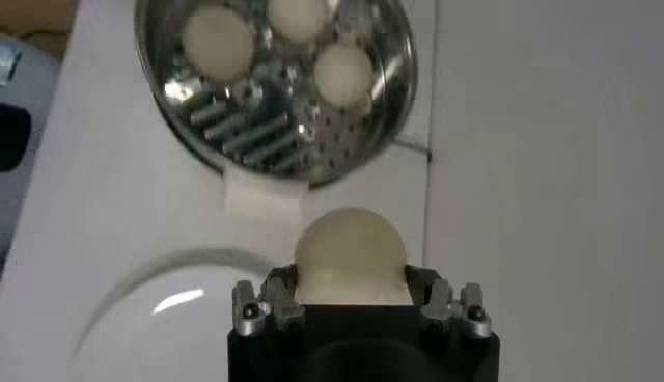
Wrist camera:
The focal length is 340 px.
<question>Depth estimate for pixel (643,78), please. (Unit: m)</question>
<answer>0.311m</answer>
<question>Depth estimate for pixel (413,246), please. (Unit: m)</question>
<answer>0.590m</answer>
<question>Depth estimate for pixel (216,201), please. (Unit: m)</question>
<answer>0.497m</answer>
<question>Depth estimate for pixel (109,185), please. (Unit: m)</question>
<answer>0.456m</answer>
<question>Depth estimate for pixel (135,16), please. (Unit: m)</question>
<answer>0.330m</answer>
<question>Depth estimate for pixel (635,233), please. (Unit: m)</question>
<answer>0.300m</answer>
